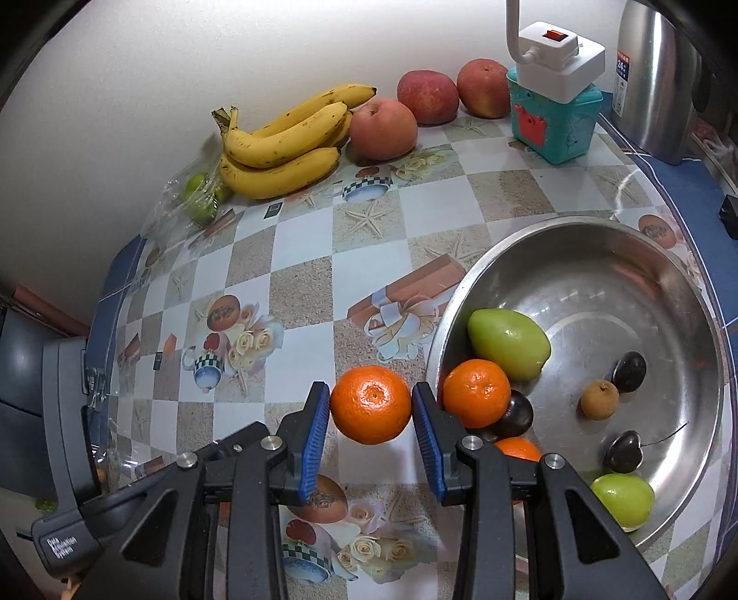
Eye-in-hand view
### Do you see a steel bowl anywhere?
Yes.

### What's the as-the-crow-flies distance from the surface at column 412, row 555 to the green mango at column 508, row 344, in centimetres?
15.4 centimeters.

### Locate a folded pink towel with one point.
Not in view.

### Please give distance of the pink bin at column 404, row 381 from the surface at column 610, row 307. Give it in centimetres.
Can't see any pink bin.

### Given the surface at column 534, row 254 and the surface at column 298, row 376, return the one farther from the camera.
The surface at column 298, row 376.

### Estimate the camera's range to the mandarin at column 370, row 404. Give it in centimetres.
11.5 centimeters.

